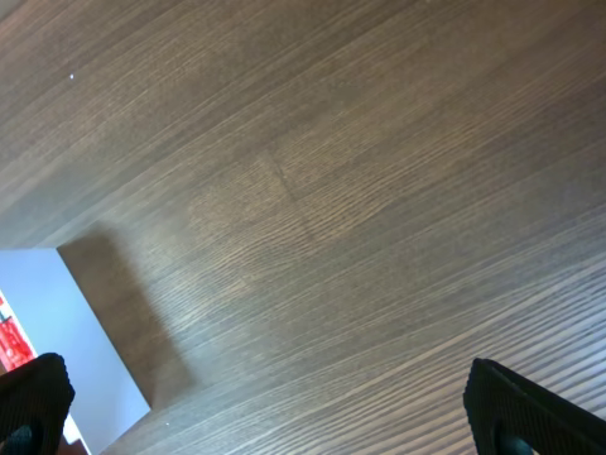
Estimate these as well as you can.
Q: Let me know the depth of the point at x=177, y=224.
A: about 381mm
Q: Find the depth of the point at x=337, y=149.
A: about 365mm
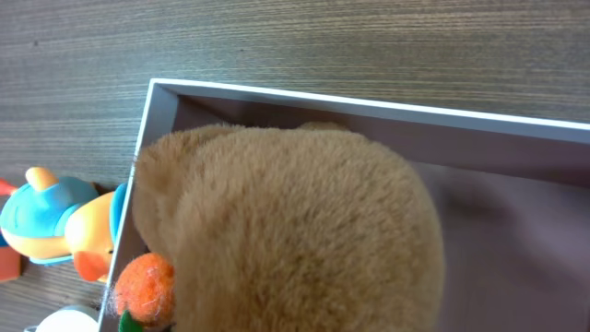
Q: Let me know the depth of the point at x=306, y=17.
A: about 195mm
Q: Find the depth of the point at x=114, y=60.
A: about 228mm
